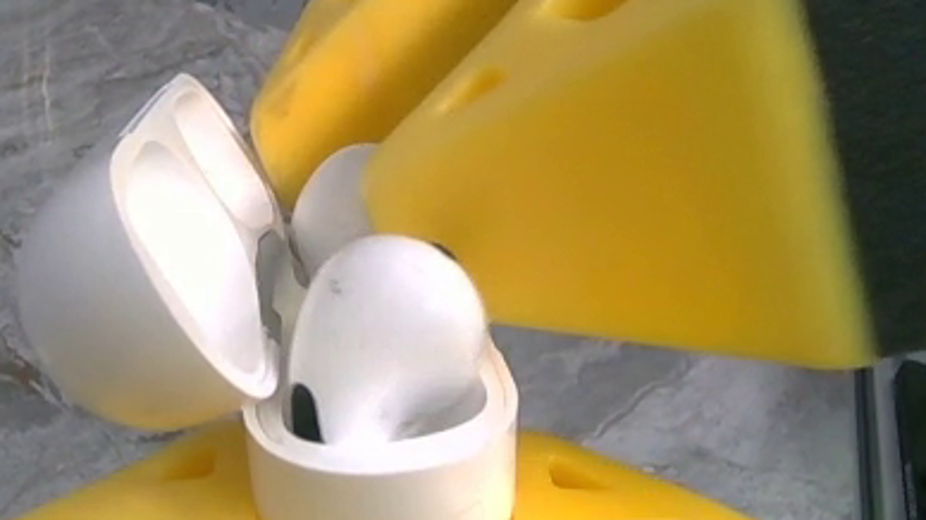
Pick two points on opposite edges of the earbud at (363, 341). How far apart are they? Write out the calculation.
Actual size ≈ 1.5 cm
Edge pixels: (289, 341), (488, 341)
Size in pixels = 488 − 289 = 199 px
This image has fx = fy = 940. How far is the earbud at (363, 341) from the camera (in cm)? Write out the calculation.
Depth = focal length × actual size ÷ size in pixels = 940 × 1.5 ÷ 199 = 7.1 cm
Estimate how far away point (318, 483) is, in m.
0.064
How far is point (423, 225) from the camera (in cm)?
8.1
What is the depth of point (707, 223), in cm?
7.1
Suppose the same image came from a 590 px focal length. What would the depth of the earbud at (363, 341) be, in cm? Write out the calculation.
Depth = focal length × actual size ÷ size in pixels = 590 × 1.5 ÷ 199 = 4.4 cm
